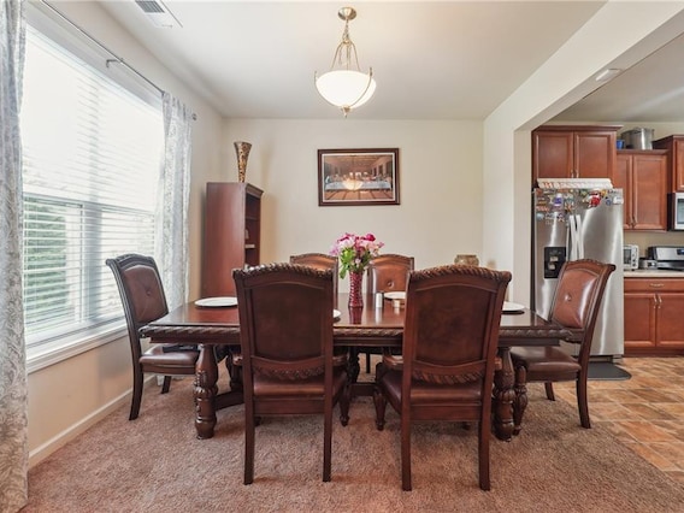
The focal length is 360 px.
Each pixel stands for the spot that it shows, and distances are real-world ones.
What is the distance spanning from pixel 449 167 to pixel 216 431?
3605 millimetres

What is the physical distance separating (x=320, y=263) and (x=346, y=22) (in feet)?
5.84

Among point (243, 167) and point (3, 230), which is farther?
point (243, 167)

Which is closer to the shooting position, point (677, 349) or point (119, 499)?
point (119, 499)

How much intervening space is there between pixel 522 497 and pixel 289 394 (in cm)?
113

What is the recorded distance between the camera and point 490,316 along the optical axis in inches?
59.5

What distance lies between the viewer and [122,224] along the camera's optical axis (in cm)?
271

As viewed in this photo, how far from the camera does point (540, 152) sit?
3581mm

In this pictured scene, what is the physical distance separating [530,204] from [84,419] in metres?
3.91

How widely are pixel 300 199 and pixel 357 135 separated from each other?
1016 millimetres

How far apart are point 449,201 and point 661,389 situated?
261 cm

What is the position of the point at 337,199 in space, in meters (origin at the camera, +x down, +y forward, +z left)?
(-0.68, 4.28, 0.04)

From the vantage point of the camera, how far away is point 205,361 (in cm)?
204

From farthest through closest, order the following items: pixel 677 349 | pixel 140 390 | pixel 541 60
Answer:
pixel 677 349 → pixel 541 60 → pixel 140 390

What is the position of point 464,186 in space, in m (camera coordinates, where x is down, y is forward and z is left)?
(-0.85, 4.26, -1.48)

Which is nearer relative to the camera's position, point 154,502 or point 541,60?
point 154,502

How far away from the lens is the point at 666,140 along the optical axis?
379cm

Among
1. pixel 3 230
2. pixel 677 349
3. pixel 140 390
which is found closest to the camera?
pixel 3 230

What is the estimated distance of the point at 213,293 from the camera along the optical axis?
147 inches

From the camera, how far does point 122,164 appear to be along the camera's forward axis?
8.80 ft

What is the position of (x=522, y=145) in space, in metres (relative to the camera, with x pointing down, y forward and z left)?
(-1.10, 3.45, -1.77)

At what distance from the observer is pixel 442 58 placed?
2810 mm

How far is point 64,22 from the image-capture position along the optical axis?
81.1 inches
